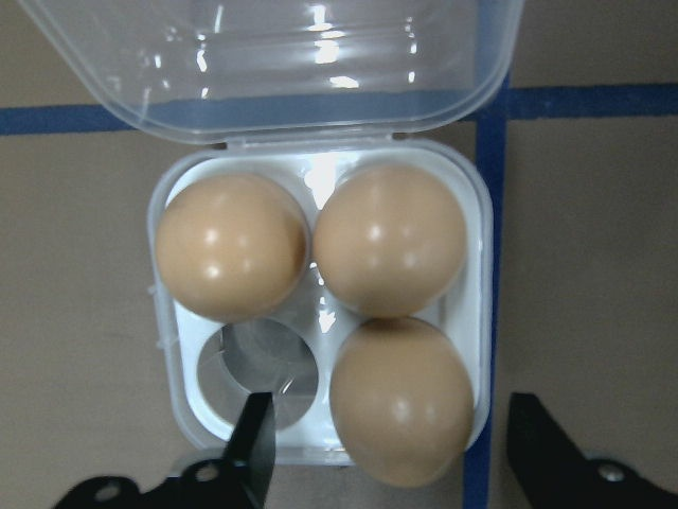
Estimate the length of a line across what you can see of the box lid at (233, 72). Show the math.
Real size ≈ 15.2 cm
Edge pixels: (76, 72), (505, 72)
Apparent size = 505 − 76 = 429 px
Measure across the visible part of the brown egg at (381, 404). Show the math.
Real size ≈ 4.0 cm
Edge pixels: (331, 408), (472, 397)
Apparent size = √((472 − 331)² + (408 − 397)²) = 141 px
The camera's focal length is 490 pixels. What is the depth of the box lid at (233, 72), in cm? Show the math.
Distance from the camera = focal length × real size ÷ apparent size = 490 × 15.2 ÷ 429 = 17.4 cm
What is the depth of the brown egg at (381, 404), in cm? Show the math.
Distance from the camera = focal length × real size ÷ apparent size = 490 × 4.0 ÷ 141 = 13.9 cm
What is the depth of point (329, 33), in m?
0.17
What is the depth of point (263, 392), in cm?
14.4
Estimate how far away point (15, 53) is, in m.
0.18
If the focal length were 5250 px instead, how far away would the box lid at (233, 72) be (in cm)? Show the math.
Distance from the camera = focal length × real size ÷ apparent size = 5250 × 15.2 ÷ 429 = 186.0 cm
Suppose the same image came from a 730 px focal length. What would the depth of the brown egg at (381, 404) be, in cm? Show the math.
Distance from the camera = focal length × real size ÷ apparent size = 730 × 4.0 ÷ 141 = 20.7 cm
